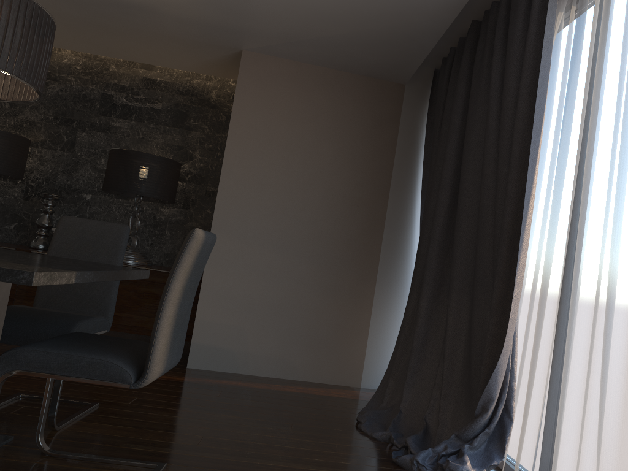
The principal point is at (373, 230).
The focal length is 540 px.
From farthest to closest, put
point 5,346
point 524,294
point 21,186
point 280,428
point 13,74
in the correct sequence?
point 21,186 > point 5,346 > point 280,428 > point 524,294 > point 13,74

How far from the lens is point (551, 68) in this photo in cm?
280

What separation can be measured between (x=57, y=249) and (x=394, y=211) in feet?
7.97

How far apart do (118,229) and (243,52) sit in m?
1.97

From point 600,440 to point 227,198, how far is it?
3.12m

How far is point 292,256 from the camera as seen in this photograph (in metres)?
4.25

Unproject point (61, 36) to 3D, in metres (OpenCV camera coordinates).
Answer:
(-2.65, -1.65, 4.59)

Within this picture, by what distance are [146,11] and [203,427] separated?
2.87 m

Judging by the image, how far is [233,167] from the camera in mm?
4200

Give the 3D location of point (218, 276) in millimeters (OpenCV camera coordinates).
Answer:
(-1190, 354, 4133)

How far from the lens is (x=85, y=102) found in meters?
5.06

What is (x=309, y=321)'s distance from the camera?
13.9 feet

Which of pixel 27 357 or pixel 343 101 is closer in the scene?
pixel 27 357

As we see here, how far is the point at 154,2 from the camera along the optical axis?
367cm

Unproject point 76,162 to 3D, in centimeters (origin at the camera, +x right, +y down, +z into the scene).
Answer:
(-276, -63, 501)

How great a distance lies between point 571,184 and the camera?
253cm

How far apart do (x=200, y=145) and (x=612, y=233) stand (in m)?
4.08

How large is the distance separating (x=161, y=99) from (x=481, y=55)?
126 inches

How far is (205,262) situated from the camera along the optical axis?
217cm

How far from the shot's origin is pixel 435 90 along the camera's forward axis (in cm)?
453

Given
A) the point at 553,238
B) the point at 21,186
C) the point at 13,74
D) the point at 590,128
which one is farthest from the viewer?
the point at 21,186

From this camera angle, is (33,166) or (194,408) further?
(33,166)

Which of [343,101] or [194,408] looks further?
[343,101]
